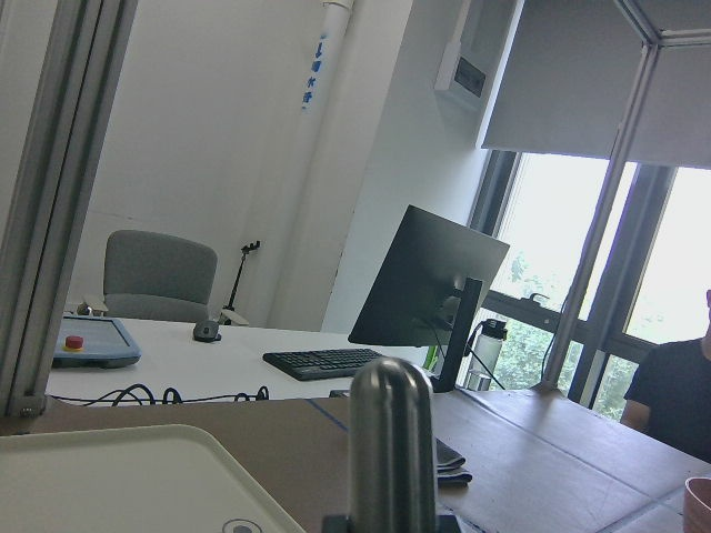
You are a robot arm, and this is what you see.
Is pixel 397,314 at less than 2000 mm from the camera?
yes
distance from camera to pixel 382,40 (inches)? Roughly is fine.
Roughly 95 in from the viewpoint.
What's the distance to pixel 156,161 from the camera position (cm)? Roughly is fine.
Close to 246 cm.
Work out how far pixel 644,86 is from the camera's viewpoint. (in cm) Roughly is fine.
Approximately 124 cm.
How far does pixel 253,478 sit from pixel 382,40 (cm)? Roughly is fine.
229 cm or so.
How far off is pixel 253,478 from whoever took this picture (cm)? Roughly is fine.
That's 54 cm.
